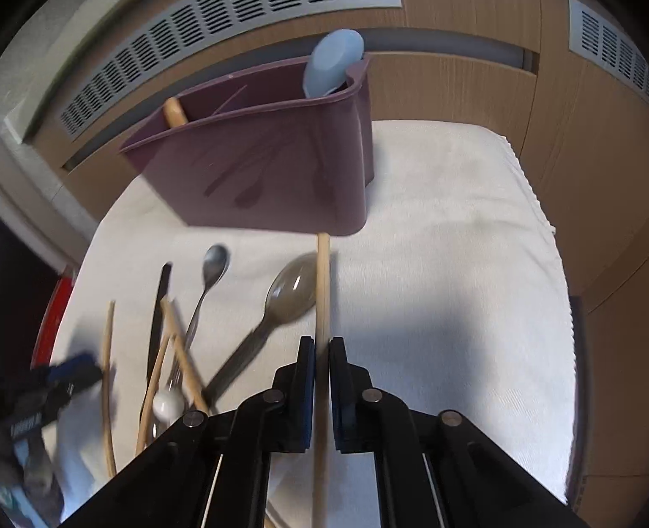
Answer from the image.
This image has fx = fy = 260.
(1) need distance point x=374, y=320 to point x=392, y=64
In centimeters, please. A rough figure will do. Spell it out.
Solution: twenty-four centimetres
(2) Distance from point x=289, y=194 to point x=467, y=103? In centimeters, please. A rough figure will do. Spell it out.
Solution: twenty-three centimetres
(3) Find the depth of point x=467, y=103. In centimeters, please. A rough figure will do. Spell it out.
Solution: twenty-one centimetres
(4) Estimate how far from the lens point x=312, y=177 is. In centimeters, please. A rough figure will do. Spell it out.
Solution: fourteen centimetres
(5) What's the camera depth reading for point x=475, y=237? In centimeters, please. A rough figure will do. Spell it out.
Solution: fifteen centimetres
(6) Depth-wise, which is further back, point x=289, y=194 or point x=392, y=64?
Solution: point x=392, y=64
(7) So how far is point x=475, y=237 from point x=378, y=363? In centimeters, please. A rough figure will do. Spell it out.
Solution: ten centimetres
(8) Quick one: depth of point x=378, y=363? In centimeters, please. A rough figure will do. Spell it out.
Solution: thirteen centimetres
